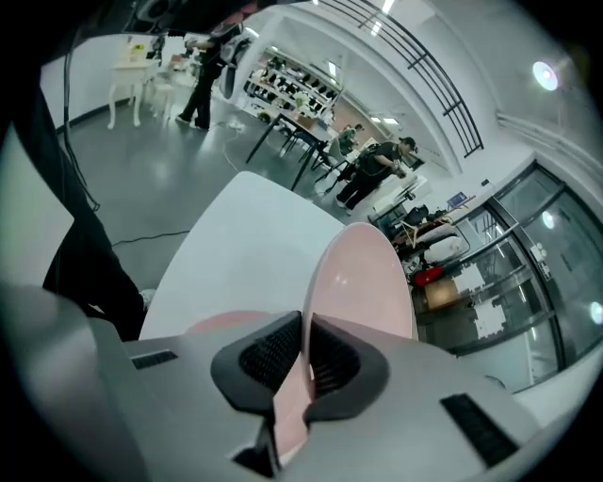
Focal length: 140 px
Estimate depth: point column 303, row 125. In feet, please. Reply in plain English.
Point column 303, row 125 is at a depth of 4.3 feet.
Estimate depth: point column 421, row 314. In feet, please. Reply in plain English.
Point column 421, row 314 is at a depth of 8.2 feet.
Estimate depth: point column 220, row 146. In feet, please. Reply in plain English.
Point column 220, row 146 is at a depth of 5.2 feet.
